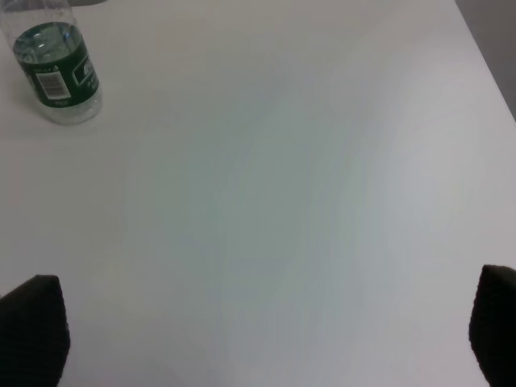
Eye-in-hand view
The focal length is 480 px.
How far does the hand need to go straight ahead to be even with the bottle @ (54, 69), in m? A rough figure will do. 0.31 m
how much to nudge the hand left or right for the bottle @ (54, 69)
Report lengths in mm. left 169 mm
